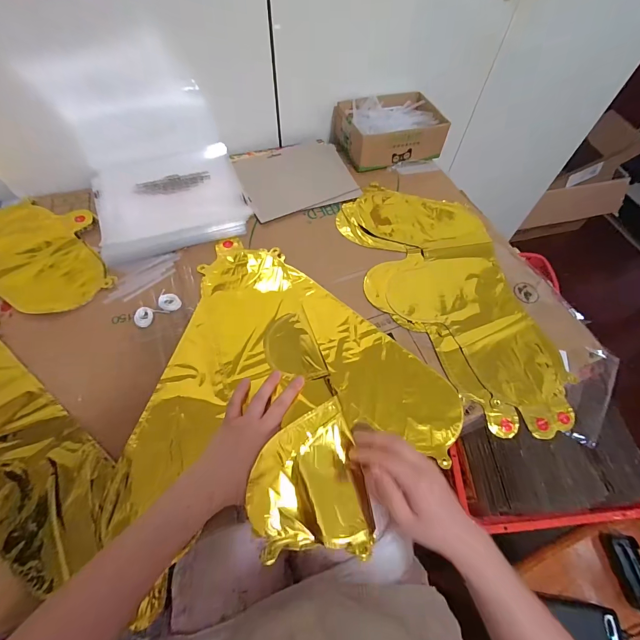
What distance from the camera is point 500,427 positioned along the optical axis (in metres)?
0.399

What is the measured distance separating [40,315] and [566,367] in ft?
2.316

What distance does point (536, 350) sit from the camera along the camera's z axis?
443mm

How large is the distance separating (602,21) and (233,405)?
92.3cm

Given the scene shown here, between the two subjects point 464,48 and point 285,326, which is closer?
point 285,326

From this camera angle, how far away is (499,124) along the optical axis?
0.778 metres

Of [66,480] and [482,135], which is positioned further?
[482,135]

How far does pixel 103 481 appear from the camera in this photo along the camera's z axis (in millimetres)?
356

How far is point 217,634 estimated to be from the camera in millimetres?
398

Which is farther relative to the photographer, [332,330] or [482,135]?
[482,135]

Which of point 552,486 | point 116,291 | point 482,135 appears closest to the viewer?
point 116,291

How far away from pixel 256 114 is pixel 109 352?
1.587 ft

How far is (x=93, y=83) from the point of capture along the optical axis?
1.563ft

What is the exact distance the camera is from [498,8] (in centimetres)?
58.0

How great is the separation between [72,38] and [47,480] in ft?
1.779

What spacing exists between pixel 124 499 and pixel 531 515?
25.48 inches

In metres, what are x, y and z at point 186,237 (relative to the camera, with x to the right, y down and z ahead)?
(-0.204, -0.129, 0.515)

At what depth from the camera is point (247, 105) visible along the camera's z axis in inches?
23.28

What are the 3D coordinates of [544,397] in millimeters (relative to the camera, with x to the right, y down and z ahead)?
(290, 99, 413)

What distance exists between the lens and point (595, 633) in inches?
22.18

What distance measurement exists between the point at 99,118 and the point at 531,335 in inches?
28.28

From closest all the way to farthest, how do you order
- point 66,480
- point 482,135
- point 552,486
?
point 66,480 → point 552,486 → point 482,135

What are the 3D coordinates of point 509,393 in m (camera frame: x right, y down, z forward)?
(0.243, 0.092, 0.411)
